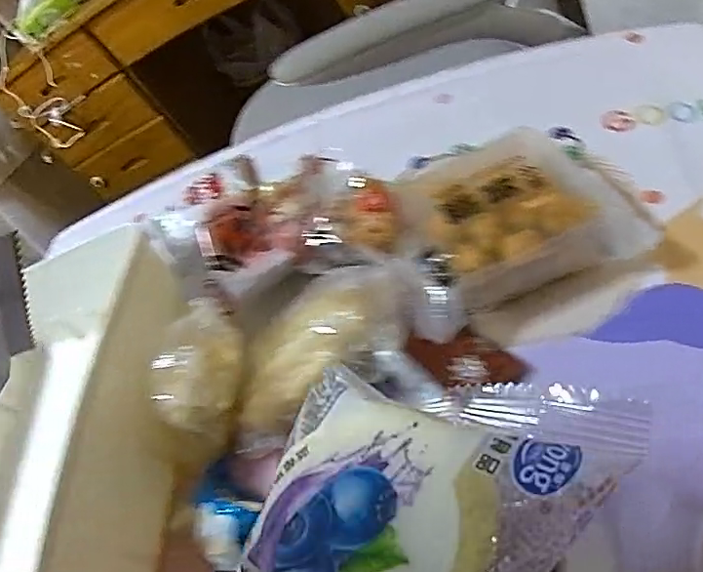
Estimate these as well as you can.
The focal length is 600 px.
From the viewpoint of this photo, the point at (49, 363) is 18.4 in away.
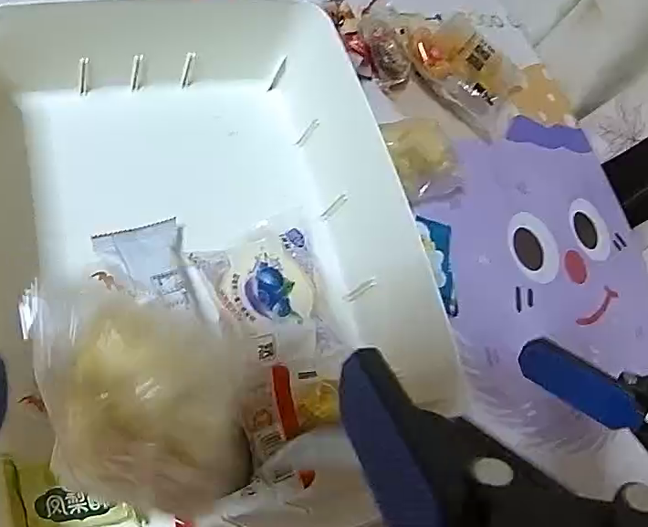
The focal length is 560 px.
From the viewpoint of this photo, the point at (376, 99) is 18.4 in away.
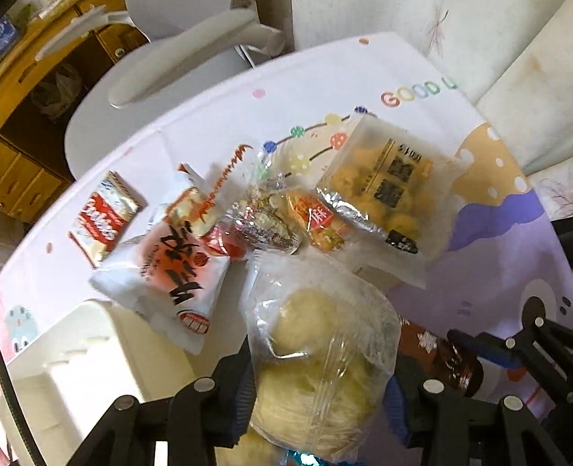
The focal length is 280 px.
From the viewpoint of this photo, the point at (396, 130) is 9.0 in away.
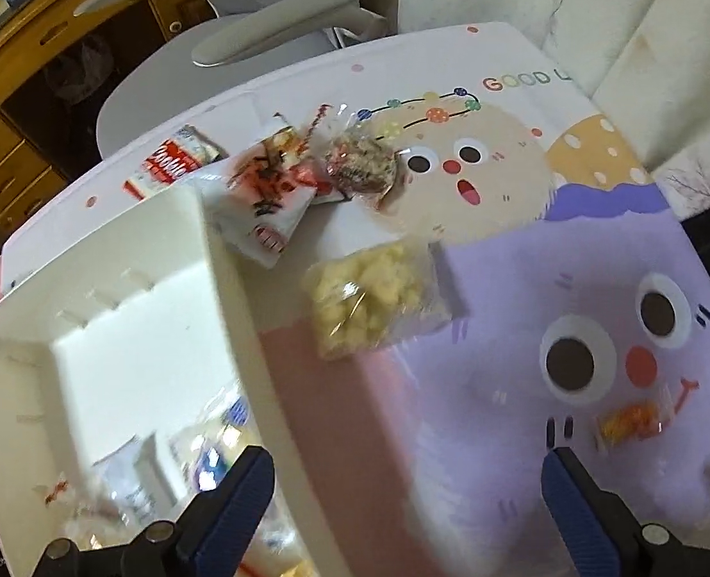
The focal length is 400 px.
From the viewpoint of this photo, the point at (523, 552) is 8.0 in away.
